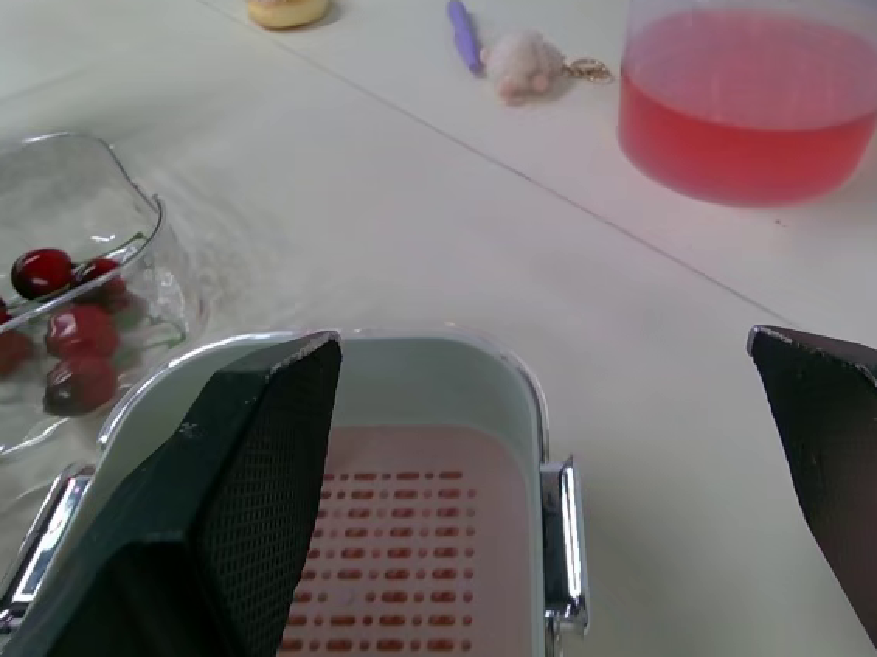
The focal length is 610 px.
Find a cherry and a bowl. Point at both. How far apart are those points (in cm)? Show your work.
Cherry: pixel (44, 272), depth ≈ 34.2 cm
Bowl: pixel (98, 314), depth ≈ 31.9 cm
Offset in the image plane ≈ 5.1 cm
Depth offset = 34.2 - 31.9 = 2.3 cm
Distance = sqrt(offset in the image plane^2 + depth offset^2) = sqrt(5.1^2 + 2.3^2) = 5.6 cm
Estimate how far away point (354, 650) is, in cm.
20.8
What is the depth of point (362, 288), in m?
0.34
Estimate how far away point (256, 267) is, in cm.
35.5
